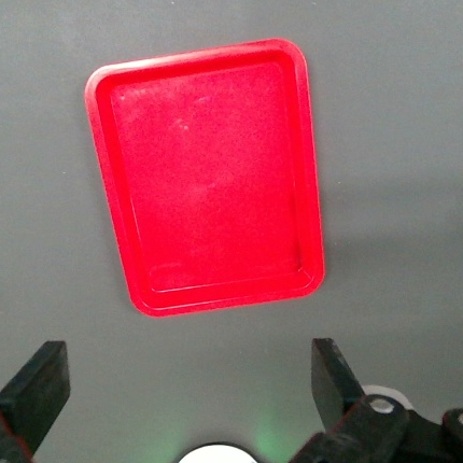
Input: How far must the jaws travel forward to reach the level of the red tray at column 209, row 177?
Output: 15.5 in.
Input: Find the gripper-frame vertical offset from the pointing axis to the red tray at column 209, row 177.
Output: 2.8 in up.
